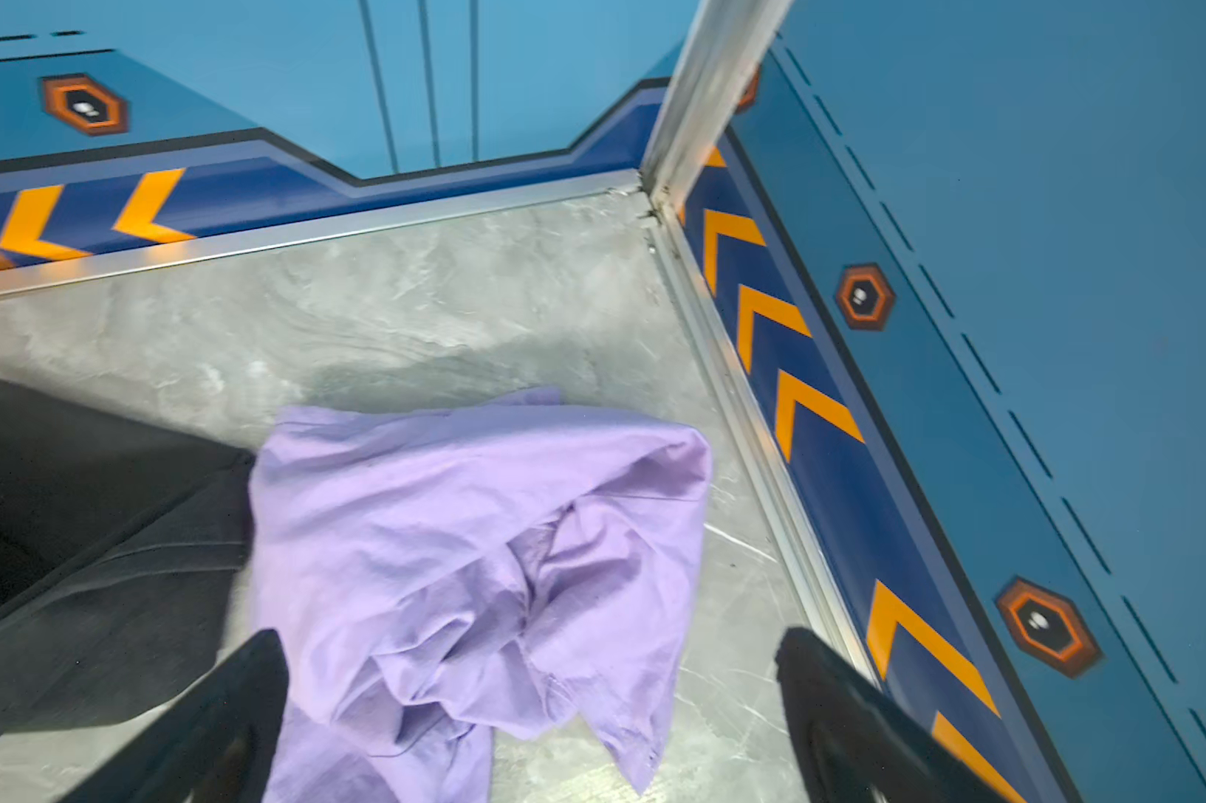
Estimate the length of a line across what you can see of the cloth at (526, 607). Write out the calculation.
Real size ≈ 26.0 cm
Edge pixels: (253, 611), (691, 606)
Size in pixels = √((691 − 253)² + (611 − 606)²) = 438 px
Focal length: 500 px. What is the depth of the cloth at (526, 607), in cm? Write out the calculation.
Depth = focal length × real size / size in pixels = 500 × 26.0 / 438 = 29.7 cm
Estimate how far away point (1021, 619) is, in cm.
28.1
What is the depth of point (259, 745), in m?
0.085
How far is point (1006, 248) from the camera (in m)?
0.254
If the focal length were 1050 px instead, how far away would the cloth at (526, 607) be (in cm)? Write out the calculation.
Depth = focal length × real size / size in pixels = 1050 × 26.0 / 438 = 62.3 cm
